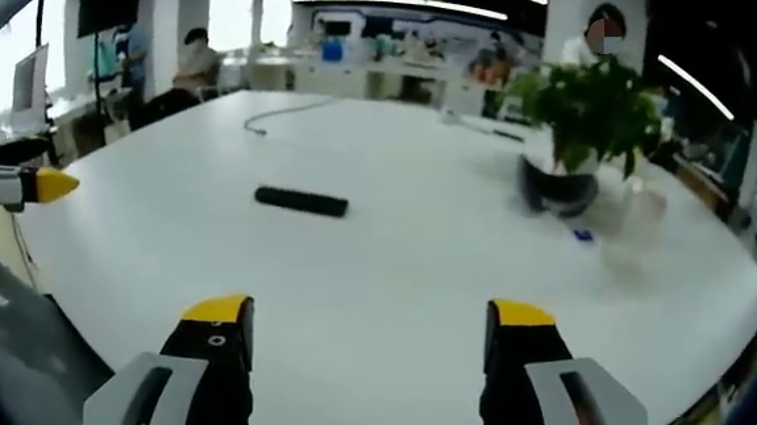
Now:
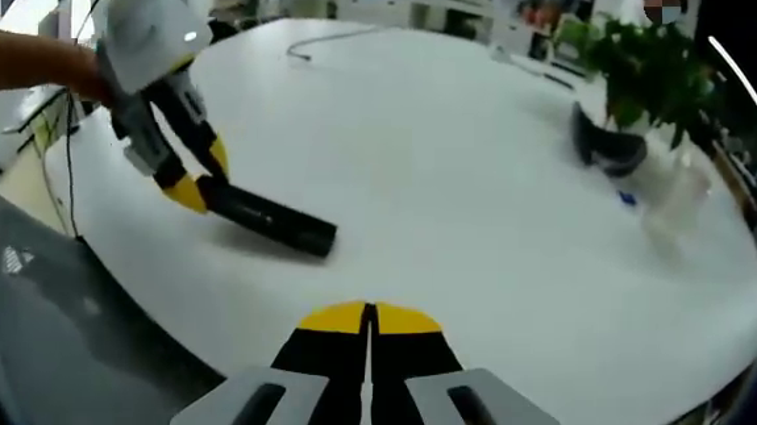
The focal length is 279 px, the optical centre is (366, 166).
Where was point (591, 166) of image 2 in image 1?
[543, 213]
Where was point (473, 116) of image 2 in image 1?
[421, 182]
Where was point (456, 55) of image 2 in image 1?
[406, 123]
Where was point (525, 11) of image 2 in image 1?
[477, 69]
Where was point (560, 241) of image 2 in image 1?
[513, 289]
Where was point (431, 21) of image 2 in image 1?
[386, 89]
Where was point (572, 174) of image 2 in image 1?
[522, 223]
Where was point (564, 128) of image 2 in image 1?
[512, 180]
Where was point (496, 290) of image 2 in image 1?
[450, 343]
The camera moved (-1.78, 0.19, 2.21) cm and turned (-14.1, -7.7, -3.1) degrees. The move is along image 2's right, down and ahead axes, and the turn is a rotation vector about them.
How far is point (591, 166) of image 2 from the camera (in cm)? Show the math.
In image 1: (543, 213)
Lens distortion: too large to triangulate
Estimated depth ≈ 37.9 cm
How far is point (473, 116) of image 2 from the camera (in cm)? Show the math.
In image 1: (421, 182)
Lens distortion: small
With the camera's turn undone = (421, 182) rotated by (14.1, 7.7, 3.1) degrees = (464, 116)
Parallax in x = 464 - 473 = -9 px, too small to triangulate
Estimated depth ≈ 47.3 cm
